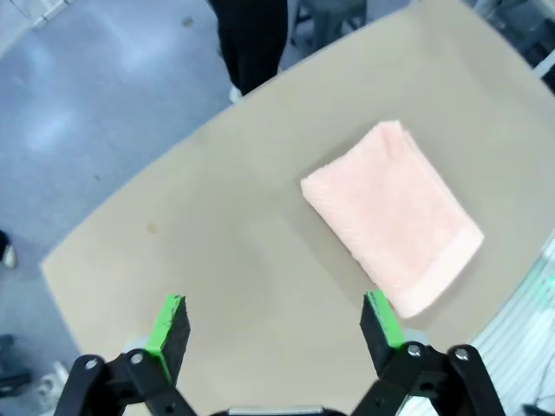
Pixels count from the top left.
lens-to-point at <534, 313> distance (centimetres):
57.1
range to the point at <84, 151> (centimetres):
151.2
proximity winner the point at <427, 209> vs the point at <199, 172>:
point at <427, 209>
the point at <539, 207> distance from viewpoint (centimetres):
48.7
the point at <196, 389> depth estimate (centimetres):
44.7
